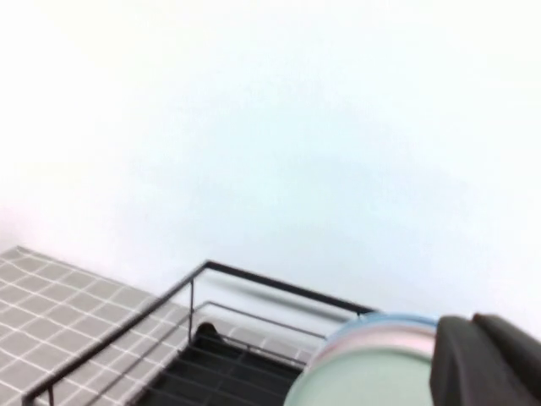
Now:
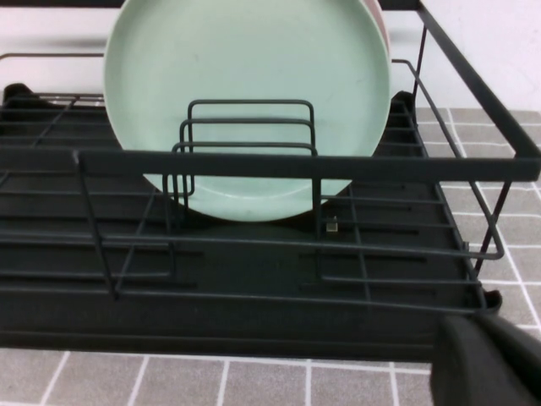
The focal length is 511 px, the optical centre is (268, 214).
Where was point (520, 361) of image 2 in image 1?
on the gripper
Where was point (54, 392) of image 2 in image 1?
out of view
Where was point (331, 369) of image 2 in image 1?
out of view
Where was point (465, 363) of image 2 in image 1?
on the gripper
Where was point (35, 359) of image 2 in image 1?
out of view
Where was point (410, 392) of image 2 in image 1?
out of view
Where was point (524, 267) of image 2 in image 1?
out of view
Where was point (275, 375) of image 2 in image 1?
out of view
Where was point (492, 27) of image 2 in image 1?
out of view
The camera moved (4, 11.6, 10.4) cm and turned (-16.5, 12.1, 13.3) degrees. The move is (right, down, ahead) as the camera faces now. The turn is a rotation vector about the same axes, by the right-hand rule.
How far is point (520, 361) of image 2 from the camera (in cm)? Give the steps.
Same point in image 1: it moves with the camera, so can't triangulate
Depth by eye ~ 9.3 cm
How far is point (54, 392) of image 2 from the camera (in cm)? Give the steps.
Same point in image 1: out of view, so can't triangulate
Depth by eye ~ 30.2 cm
